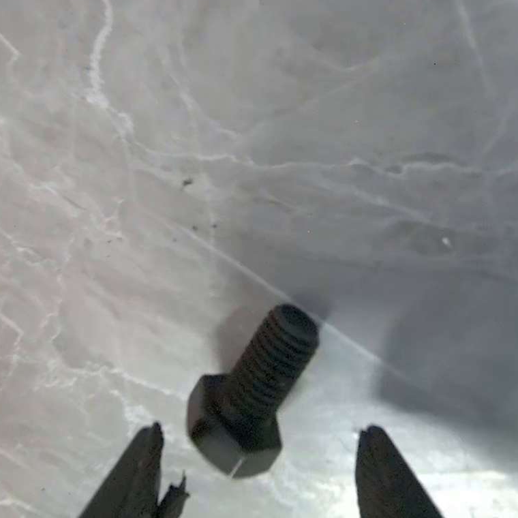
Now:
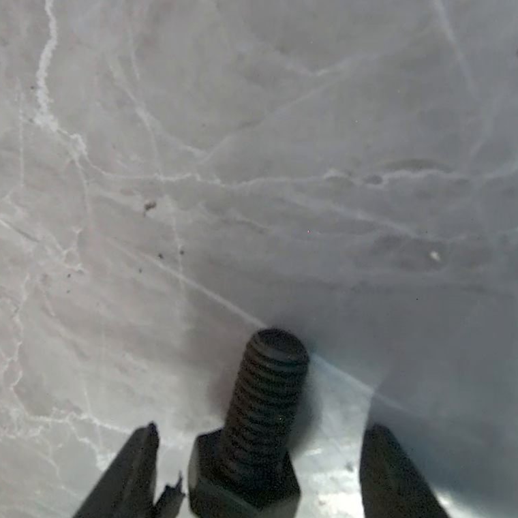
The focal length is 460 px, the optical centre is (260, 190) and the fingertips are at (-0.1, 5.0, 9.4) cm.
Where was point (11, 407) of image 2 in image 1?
[49, 359]
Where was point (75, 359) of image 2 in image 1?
[111, 318]
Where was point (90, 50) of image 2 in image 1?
[142, 37]
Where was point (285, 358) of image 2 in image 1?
[299, 335]
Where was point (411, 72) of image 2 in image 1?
[434, 73]
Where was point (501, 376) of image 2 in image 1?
[500, 355]
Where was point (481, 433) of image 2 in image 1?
[478, 406]
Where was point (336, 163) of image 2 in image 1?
[360, 153]
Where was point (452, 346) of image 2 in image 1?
[456, 325]
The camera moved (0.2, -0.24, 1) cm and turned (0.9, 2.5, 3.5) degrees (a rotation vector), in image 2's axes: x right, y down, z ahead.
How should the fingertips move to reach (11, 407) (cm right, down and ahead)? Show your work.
Same point in image 1: (49, 359)
Lens distortion: small
Without the rotation = (49, 359) rotated by (-0.9, -2.5, -3.5) degrees = (34, 384)
Shift in x = 34 − 11 = 23 px
Pixels from centre = 34 − 260 = -226 px
Depth = (focal length × move right − pixels from centre × move ahead) ÷ shift = (460 × 0.2 − (-226) × 1) ÷ 23 = (92 − (-226)) ÷ 23 = 318 ÷ 23 = 13.8 cm
Right of the camera ≈ -7.5 cm
Down from the camera ≈ 6.1 cm
From the fingertips = (right, down, depth) − fingertips = (-7.5, 6.1, 13.8) − (-0.1, 5.0, 9.4) = (-7.4, 1.1, 4.4) cm
If I closed now, would that point be between the fingertips? no
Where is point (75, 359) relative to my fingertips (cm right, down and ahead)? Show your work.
Same point in image 1: (111, 318)
Lens distortion: small
Without the rotation = (111, 318) rotated by (-0.9, -2.5, -3.5) degrees = (96, 337)
Shift in y = 337 − 359 = -22 px
Pixels from centre = 337 − 190 = 147 px
Depth = (focal length × move down − pixels from centre × move ahead) ÷ shift = (460 × (-0.24) − 147 × 1) ÷ (-22) = (-110.4 − 147) ÷ (-22) = -257.4 ÷ (-22) = 11.7 cm
Right of the camera ≈ -4.7 cm
Down from the camera ≈ 4.0 cm
From the fingertips = (right, down, depth) − fingertips = (-4.7, 4.0, 11.7) − (-0.1, 5.0, 9.4) = (-4.6, -1.0, 2.3) cm
If I closed now, would that point be between the fingertips? no
